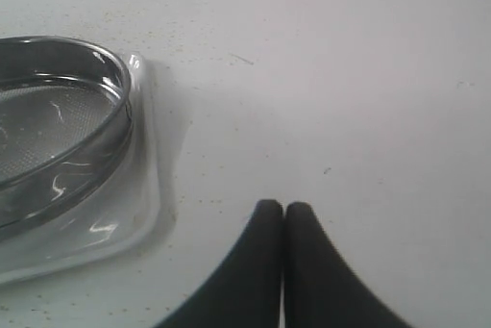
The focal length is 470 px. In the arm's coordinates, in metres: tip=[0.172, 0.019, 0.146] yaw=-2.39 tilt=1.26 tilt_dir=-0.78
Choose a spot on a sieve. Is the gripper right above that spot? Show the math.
Sieve: at (45, 121)
Spot straight below the gripper: below the picture
Error right in the picture ≈ -0.211 m
Error up in the picture ≈ 0.234 m
Picture right, in the arm's axes = (cos(yaw), sin(yaw)) = (cos(-2.39), sin(-2.39)) = (-0.731, -0.683)
Picture up, in the arm's axes = (-sin(yaw), cos(yaw)) = (0.683, -0.731)
Move = error right · picture right + error up · picture up = -0.211 · (-0.731, -0.683) + 0.234 · (0.683, -0.731) = (0.314, -0.027) m
Target = tip + move = (0.172, 0.019) + (0.314, -0.027) = (0.486, -0.008) m
Distance to move = √(0.314² + (-0.027)²) = 0.315 m
Lined up (within 0.02 m)? 0.315 ≥ 0.02, so no
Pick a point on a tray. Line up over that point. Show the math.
Tray: at (143, 189)
Spot straight below the gripper: below the picture
Error right in the picture ≈ -0.117 m
Error up in the picture ≈ 0.164 m
Picture right, in the arm's axes = (cos(yaw), sin(yaw)) = (cos(-2.39), sin(-2.39)) = (-0.731, -0.683)
Picture up, in the arm's axes = (-sin(yaw), cos(yaw)) = (0.683, -0.731)
Move = error right · picture right + error up · picture up = -0.117 · (-0.731, -0.683) + 0.164 · (0.683, -0.731) = (0.198, -0.040) m
Target = tip + move = (0.172, 0.019) + (0.198, -0.040) = (0.370, -0.021) m
Distance to move = √(0.198² + (-0.040)²) = 0.202 m
Lined up to begin with (within 0.02 m)? 0.202 ≥ 0.02, so no
